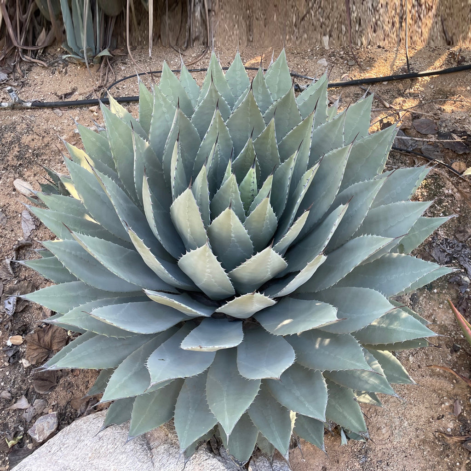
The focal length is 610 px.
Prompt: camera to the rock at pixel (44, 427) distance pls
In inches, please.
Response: approximately 47 inches

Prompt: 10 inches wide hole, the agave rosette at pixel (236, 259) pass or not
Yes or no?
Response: no

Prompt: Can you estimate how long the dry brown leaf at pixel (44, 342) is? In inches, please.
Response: approximately 4 inches

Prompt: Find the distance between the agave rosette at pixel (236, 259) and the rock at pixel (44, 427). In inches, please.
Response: approximately 22 inches

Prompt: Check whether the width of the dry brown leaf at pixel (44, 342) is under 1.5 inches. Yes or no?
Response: no

